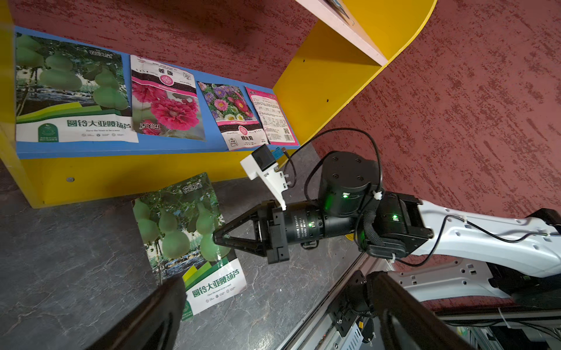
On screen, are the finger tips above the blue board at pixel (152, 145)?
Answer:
no
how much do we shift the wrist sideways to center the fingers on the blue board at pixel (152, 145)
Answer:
left by 19.5 cm
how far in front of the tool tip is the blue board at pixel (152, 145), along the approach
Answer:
roughly 23.1 cm
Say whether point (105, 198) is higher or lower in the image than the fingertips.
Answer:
higher
